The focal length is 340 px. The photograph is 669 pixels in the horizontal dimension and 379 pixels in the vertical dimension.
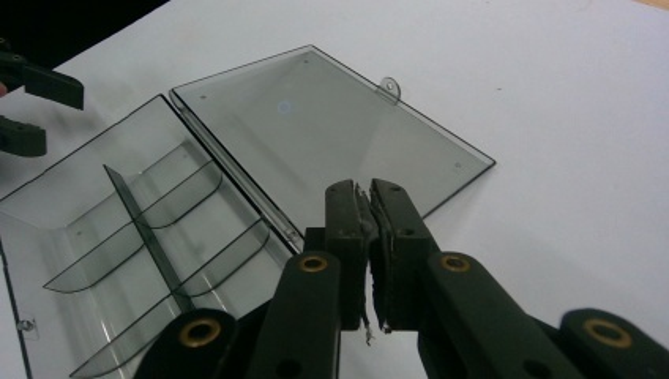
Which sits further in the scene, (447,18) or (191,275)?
(447,18)

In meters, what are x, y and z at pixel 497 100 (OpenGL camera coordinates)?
(0.110, 0.060, -0.229)

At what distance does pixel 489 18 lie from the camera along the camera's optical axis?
0.271m

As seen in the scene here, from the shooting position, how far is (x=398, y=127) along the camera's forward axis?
0.233 metres

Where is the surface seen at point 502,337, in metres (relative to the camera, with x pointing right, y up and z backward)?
(0.026, -0.022, -0.052)

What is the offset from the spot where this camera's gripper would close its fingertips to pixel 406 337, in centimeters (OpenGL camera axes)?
(2.7, -6.3, -5.4)

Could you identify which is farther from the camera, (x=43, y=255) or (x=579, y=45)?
(x=579, y=45)

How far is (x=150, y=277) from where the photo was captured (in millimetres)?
210

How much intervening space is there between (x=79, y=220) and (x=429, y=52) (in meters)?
0.287

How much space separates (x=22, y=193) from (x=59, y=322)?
85 millimetres

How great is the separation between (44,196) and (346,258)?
0.234m

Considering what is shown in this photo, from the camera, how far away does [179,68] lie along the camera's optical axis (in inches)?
12.44

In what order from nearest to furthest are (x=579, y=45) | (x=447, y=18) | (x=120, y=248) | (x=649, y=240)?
(x=649, y=240), (x=120, y=248), (x=579, y=45), (x=447, y=18)

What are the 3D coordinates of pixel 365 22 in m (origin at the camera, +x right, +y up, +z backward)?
(0.028, 0.145, -0.296)

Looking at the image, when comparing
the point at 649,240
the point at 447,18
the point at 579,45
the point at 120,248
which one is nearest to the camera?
the point at 649,240

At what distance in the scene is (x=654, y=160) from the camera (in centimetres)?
18.8

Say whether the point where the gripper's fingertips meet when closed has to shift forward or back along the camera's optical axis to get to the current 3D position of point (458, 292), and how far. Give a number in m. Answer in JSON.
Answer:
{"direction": "back", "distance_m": 0.050}

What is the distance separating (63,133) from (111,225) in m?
0.128

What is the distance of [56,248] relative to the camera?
228 millimetres

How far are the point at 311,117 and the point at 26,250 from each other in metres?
0.195

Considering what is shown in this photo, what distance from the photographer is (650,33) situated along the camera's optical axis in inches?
9.16

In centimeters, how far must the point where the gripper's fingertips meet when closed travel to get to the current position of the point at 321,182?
11.1

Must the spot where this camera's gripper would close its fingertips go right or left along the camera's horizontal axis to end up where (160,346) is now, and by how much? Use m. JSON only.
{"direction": "left", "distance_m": 0.036}

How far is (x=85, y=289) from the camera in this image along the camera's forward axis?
21.2 centimetres

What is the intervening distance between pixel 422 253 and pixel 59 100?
32.4cm

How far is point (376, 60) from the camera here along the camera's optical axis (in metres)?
0.270

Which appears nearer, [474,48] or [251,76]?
[474,48]
